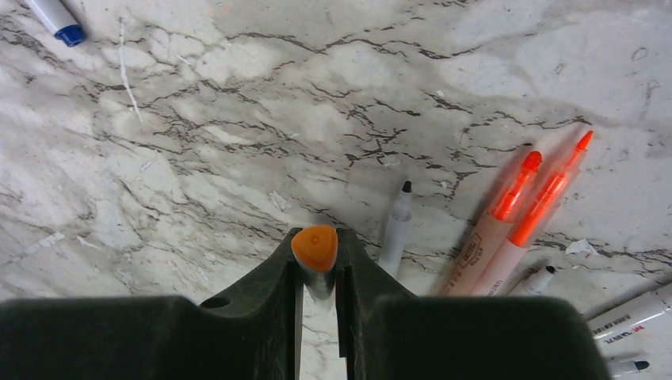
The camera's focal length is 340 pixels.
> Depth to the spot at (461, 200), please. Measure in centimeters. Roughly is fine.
It's about 13 centimeters away.
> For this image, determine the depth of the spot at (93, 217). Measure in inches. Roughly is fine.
It's 8 inches away.
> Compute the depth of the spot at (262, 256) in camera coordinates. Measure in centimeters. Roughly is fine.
I'd estimate 18 centimeters.
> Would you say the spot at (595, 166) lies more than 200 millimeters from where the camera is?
nope
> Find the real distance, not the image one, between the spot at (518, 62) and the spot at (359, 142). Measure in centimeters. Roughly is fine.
About 6 centimeters apart.
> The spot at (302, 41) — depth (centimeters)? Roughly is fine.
The camera is 12 centimeters from the spot at (302, 41).
